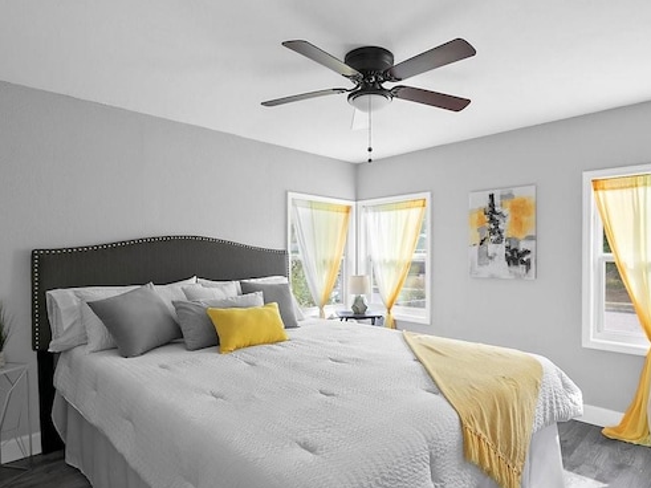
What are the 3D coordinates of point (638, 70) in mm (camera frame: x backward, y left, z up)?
(-2685, -1955, 1080)

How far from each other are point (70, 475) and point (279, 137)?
3.10 m

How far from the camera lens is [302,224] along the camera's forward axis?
4.94 metres

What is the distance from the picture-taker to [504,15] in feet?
7.00

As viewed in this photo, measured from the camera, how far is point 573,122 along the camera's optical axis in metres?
3.60

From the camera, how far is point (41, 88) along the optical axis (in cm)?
315

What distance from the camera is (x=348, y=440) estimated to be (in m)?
1.45

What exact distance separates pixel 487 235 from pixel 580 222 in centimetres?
83

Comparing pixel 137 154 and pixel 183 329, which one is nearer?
pixel 183 329

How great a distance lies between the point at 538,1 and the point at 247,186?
296cm

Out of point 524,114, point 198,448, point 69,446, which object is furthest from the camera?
point 524,114

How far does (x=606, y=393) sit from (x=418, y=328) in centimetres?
189

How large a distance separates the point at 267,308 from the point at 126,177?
5.11 feet

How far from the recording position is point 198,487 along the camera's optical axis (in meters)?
1.46

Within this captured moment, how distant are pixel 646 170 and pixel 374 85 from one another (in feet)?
7.38

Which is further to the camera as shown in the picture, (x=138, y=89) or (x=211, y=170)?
(x=211, y=170)

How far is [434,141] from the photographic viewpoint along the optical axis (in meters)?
4.41

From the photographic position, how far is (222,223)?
13.6ft

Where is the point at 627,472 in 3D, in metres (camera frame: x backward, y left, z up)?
(-2.61, -1.89, -1.43)

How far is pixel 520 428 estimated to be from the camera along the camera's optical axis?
1.94 m

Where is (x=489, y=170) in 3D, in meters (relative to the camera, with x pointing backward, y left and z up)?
(-4.18, -1.58, 0.70)

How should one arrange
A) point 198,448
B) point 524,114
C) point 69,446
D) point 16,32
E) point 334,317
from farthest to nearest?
point 334,317 > point 524,114 > point 69,446 > point 16,32 > point 198,448
